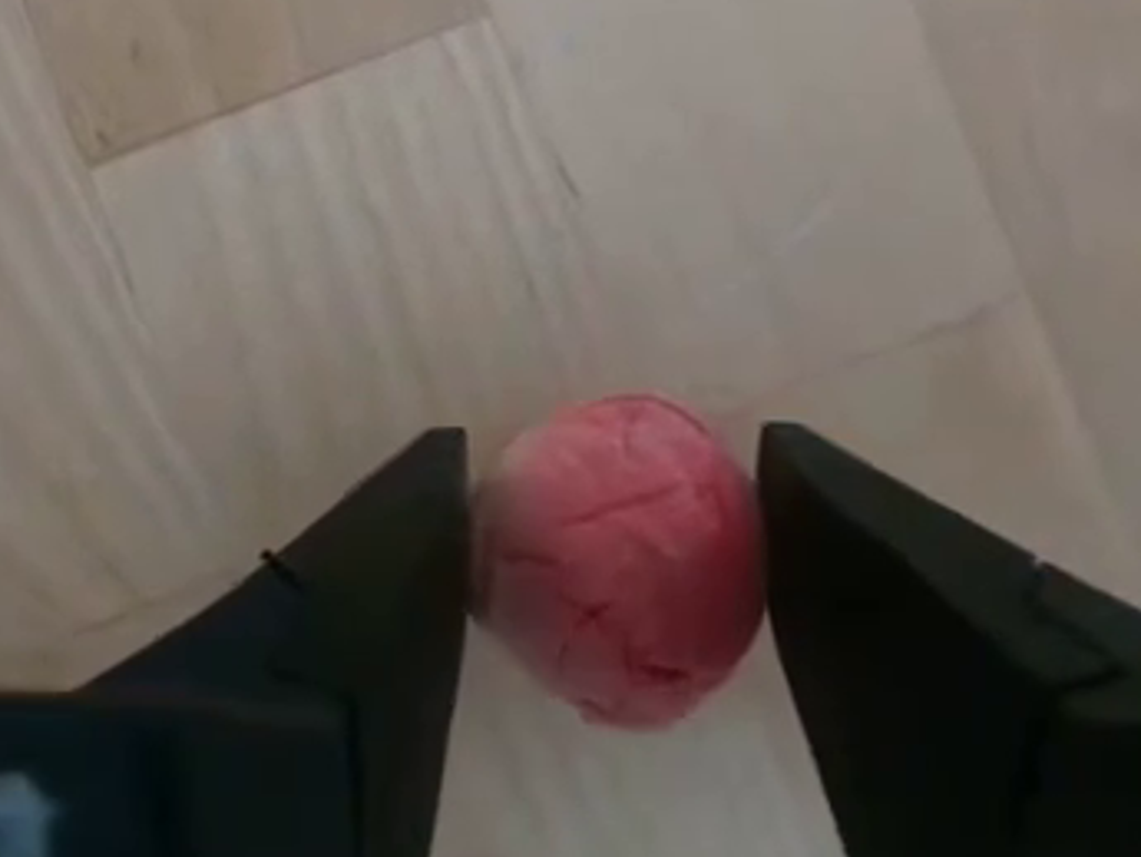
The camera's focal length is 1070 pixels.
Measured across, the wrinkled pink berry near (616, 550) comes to 2.9 centimetres.
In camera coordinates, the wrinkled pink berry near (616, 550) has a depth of 9.5 centimetres.
